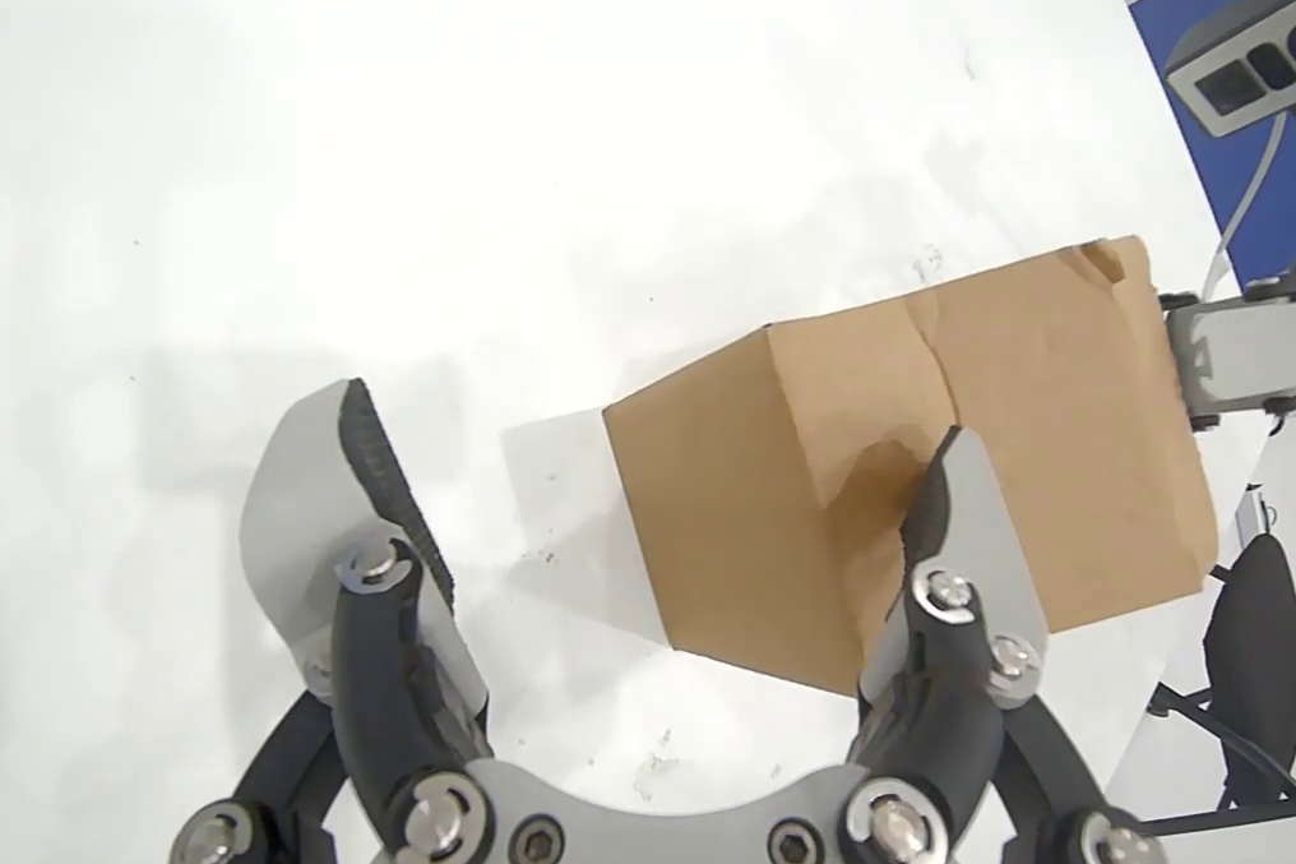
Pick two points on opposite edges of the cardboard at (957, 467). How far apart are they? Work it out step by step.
True span ≈ 14.1 cm
Edges: (645, 557), (1182, 403)
Apparent span = √((1182 − 645)² + (557 − 403)²) = 559 px
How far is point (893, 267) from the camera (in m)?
0.270
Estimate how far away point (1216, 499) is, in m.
0.414
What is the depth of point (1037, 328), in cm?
13.2
